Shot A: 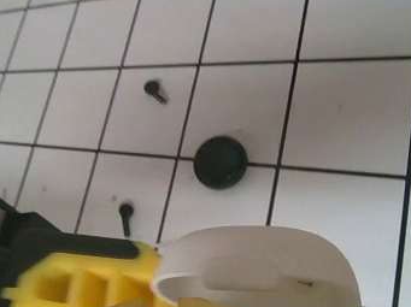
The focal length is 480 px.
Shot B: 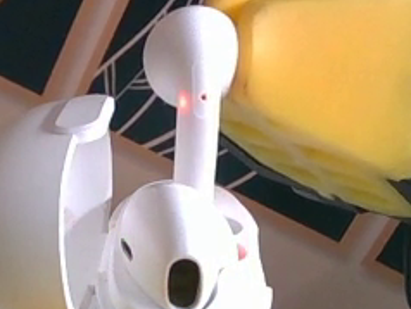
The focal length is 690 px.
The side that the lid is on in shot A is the right.
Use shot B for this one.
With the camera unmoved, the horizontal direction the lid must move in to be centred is right.
